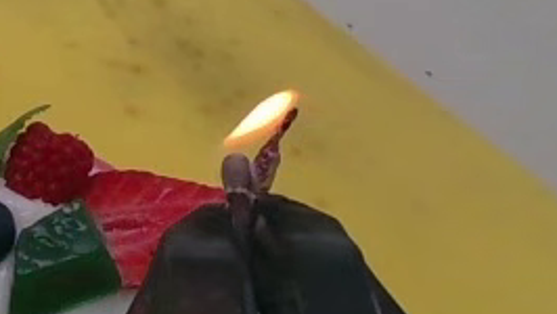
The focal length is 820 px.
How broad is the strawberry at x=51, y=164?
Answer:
around 0.7 in
